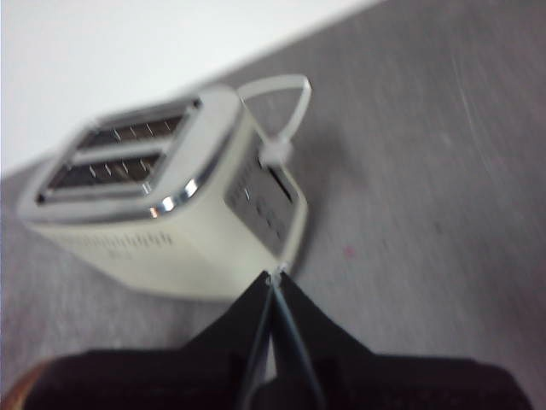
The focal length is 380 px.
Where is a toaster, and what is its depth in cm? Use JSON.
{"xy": [164, 194], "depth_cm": 28.5}
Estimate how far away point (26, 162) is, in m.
0.952
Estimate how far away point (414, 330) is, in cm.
33.0
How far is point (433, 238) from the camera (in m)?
0.369
